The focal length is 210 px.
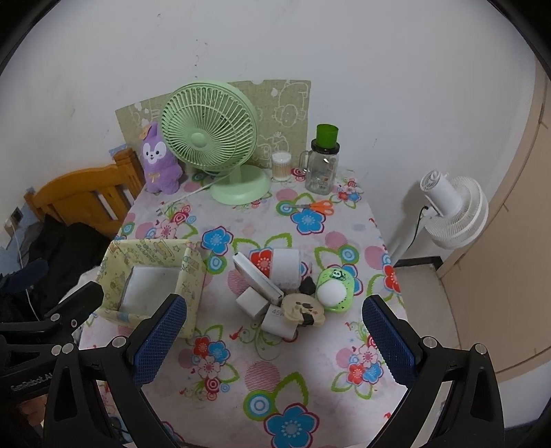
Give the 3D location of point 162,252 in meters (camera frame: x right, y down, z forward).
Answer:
(-0.215, 0.032, 0.369)

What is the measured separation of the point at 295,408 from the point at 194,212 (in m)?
0.505

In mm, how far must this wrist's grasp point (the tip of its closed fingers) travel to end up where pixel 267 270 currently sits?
296

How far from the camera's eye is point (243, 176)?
1.927 ft

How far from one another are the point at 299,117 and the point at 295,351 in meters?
0.574

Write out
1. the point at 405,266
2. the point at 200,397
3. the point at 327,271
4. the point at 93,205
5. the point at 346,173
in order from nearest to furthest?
the point at 200,397, the point at 327,271, the point at 346,173, the point at 93,205, the point at 405,266

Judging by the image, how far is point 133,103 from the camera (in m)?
0.443

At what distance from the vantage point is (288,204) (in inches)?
21.39

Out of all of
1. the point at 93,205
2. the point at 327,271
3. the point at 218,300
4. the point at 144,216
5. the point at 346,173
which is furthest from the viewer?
the point at 93,205

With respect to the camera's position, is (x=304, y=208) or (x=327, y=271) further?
(x=304, y=208)

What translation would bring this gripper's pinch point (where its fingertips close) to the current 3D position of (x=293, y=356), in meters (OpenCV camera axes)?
(0.033, 0.164, 0.184)

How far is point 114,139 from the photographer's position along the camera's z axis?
51.9cm

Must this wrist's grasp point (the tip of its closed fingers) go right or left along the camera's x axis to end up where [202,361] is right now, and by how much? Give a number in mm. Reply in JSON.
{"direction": "left", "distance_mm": 124}

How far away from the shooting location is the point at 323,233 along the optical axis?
0.479m

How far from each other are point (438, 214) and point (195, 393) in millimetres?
853

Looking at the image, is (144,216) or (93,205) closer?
(144,216)

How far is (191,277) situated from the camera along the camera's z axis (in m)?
0.340

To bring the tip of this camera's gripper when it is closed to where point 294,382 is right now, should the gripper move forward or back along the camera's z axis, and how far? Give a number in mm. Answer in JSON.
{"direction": "forward", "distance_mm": 155}

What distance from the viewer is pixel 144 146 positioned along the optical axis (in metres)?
0.505

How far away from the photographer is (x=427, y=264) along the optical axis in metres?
1.215

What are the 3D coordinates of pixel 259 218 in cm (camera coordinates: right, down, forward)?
(-3.4, -4.3, 51.4)

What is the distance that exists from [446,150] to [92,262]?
60.70 inches

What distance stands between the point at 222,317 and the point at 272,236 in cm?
20.7

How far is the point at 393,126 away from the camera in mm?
530

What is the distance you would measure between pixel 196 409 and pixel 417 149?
3.083 ft

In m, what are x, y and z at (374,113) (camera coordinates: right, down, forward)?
(0.303, -0.366, 0.505)

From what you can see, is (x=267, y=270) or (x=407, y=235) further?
(x=407, y=235)
